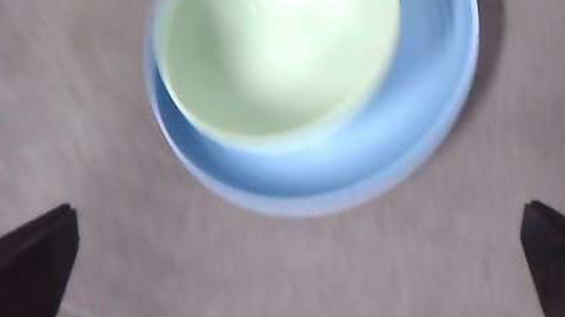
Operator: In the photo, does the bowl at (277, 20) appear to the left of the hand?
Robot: yes
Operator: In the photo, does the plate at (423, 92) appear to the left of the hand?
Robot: no
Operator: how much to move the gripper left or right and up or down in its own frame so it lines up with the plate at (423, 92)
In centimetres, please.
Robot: right: 6.7 centimetres, down: 5.4 centimetres
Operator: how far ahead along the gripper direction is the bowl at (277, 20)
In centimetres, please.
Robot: 25.2 centimetres
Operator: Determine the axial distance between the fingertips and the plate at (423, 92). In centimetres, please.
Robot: 19.9 centimetres
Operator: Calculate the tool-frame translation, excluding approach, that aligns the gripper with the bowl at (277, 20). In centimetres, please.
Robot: left: 1.4 centimetres, down: 2.9 centimetres
